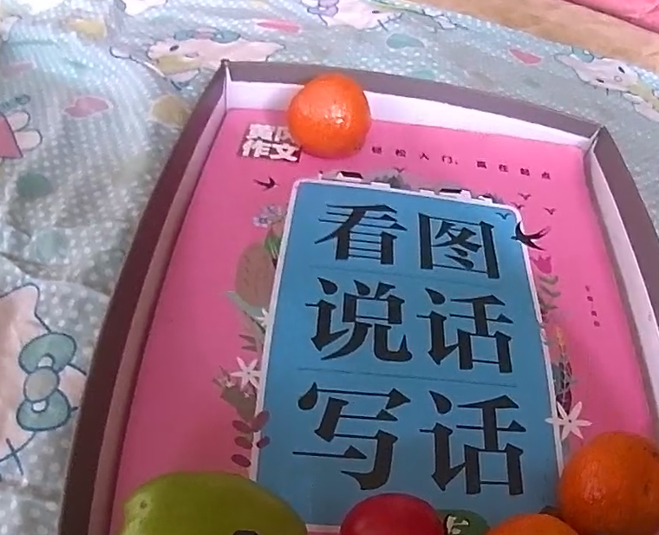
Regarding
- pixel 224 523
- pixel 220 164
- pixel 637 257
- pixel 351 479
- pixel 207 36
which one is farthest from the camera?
pixel 207 36

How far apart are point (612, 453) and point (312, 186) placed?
18.1 centimetres

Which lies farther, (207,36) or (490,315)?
(207,36)

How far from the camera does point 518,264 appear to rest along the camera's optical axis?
24.0 centimetres

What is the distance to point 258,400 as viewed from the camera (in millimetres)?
185

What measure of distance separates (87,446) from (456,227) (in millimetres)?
186

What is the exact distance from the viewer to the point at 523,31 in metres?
0.451

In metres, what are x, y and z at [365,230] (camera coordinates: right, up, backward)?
(0.016, 0.017, -0.245)

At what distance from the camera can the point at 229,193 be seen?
0.254m

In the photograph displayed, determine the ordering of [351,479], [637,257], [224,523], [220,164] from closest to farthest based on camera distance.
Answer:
[224,523] → [351,479] → [637,257] → [220,164]

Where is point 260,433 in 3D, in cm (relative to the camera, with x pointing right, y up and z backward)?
(-2.5, -5.6, -17.7)

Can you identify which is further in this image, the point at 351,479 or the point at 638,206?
the point at 638,206

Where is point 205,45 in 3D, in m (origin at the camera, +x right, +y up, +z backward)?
(-0.095, 0.165, -0.362)

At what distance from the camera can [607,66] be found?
0.438 metres

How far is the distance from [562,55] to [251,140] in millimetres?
319

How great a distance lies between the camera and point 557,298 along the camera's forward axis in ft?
0.751

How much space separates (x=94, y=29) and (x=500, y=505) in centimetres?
40.9

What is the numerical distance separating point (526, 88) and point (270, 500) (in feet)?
1.196

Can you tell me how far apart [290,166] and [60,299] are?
127mm

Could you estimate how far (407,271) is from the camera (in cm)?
23.0

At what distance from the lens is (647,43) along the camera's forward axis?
1.726 ft

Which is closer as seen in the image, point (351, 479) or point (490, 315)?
point (351, 479)

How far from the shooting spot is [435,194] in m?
0.267
